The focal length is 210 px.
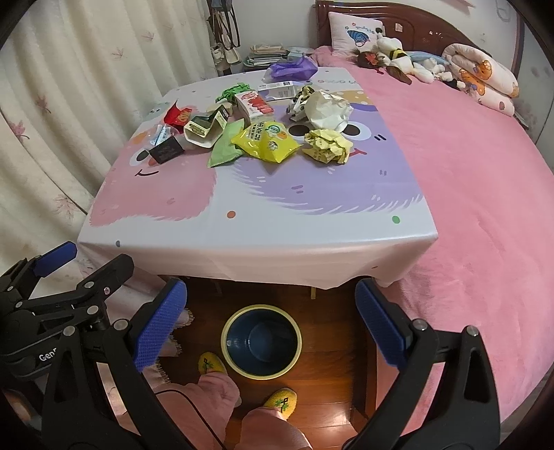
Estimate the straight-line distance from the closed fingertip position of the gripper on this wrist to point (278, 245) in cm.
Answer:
13.1

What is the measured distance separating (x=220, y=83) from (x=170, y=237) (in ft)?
1.832

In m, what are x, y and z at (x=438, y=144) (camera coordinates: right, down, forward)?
(0.548, -0.233, 0.508)

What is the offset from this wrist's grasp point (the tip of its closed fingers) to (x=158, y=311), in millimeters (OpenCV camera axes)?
(-52, 6, -50)

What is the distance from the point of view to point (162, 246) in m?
0.279

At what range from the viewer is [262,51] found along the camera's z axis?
108.9 centimetres

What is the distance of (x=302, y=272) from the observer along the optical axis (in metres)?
0.299

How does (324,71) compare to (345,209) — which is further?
(324,71)

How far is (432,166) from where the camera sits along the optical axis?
0.461 metres

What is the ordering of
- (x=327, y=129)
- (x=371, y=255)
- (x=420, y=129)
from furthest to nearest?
(x=420, y=129), (x=327, y=129), (x=371, y=255)

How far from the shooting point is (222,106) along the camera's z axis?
0.381 m

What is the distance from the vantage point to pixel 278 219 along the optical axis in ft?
0.916

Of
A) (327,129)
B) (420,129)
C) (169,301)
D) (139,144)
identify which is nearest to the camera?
(169,301)

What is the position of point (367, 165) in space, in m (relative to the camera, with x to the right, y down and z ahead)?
(0.153, -0.081, 0.312)

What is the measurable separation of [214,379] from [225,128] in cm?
73.4

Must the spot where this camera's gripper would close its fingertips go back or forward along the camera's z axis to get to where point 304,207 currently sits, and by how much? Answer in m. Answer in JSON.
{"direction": "forward", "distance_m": 0.155}

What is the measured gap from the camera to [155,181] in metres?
0.357

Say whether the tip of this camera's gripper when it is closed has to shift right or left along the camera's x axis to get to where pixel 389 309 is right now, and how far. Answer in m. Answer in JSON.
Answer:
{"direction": "right", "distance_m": 0.052}

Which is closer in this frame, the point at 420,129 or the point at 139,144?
the point at 139,144

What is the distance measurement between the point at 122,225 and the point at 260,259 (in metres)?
0.259

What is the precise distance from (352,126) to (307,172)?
0.529 feet

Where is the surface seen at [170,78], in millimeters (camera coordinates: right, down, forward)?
(-416, -564, 665)

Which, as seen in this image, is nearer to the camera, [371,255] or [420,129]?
[371,255]

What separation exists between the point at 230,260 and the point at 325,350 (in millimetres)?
676

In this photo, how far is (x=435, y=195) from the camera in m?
0.413

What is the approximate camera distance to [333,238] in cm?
25.4

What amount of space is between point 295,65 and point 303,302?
856mm
